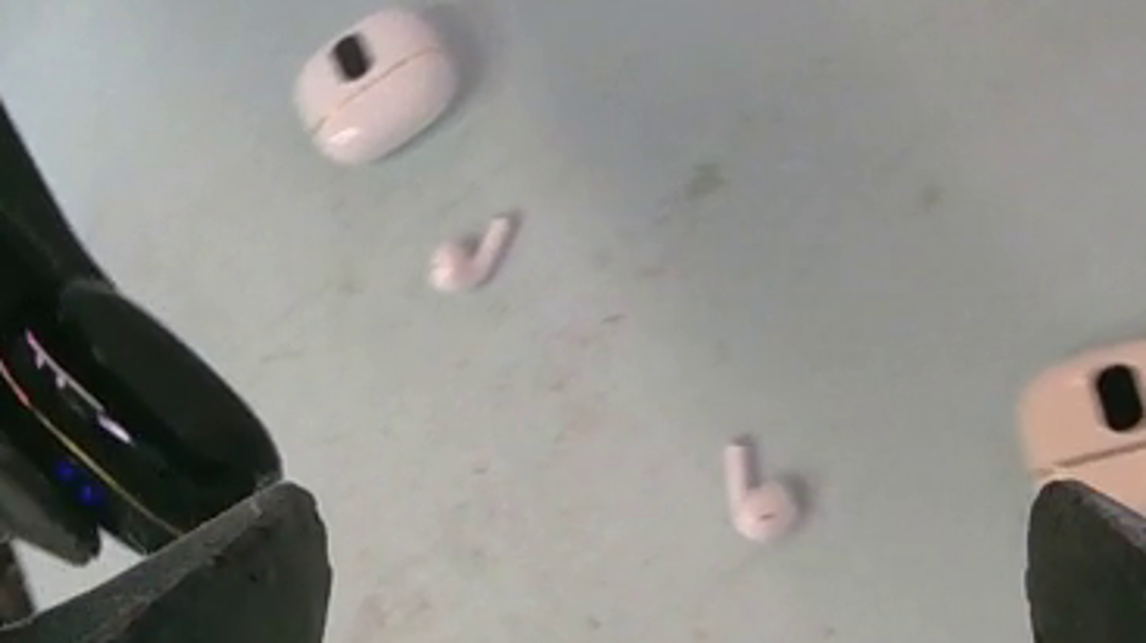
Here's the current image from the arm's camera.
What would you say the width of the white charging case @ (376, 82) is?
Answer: 5.5cm.
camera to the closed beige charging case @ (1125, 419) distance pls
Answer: 34.6cm.
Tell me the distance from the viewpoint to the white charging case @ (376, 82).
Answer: 44.2cm.
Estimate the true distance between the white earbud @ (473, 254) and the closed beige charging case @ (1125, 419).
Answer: 21.1cm.
